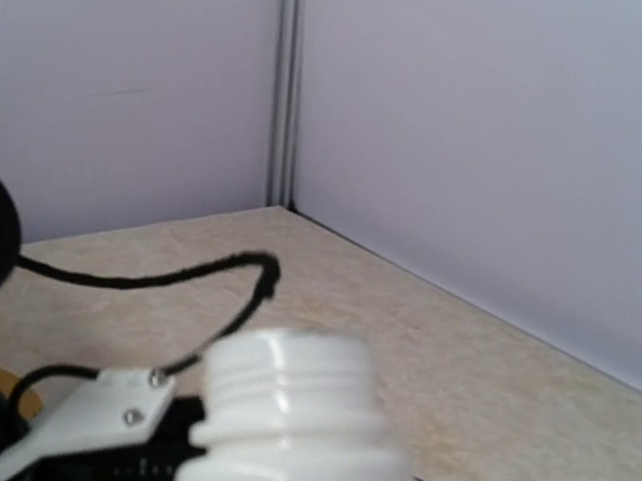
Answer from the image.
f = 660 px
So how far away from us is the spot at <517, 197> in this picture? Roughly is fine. 71 centimeters
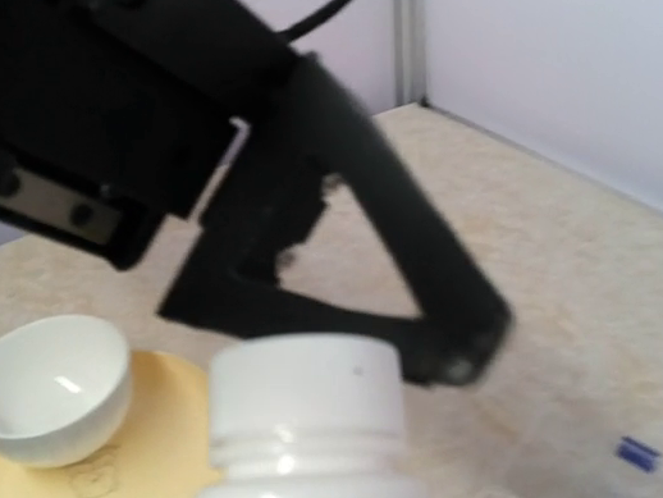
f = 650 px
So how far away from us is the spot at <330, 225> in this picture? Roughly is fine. 66 centimeters
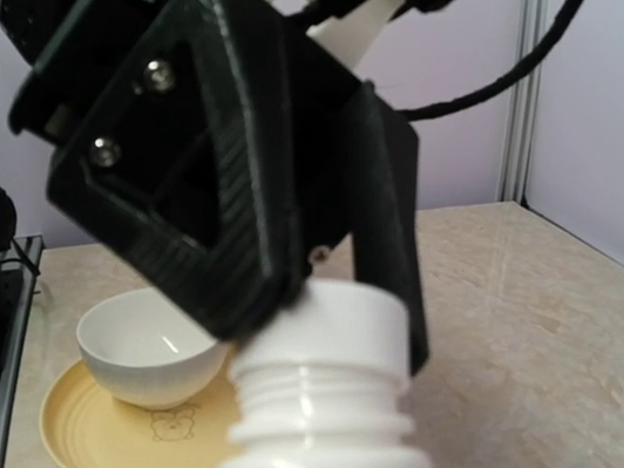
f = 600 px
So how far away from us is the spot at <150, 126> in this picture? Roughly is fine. 13 centimeters
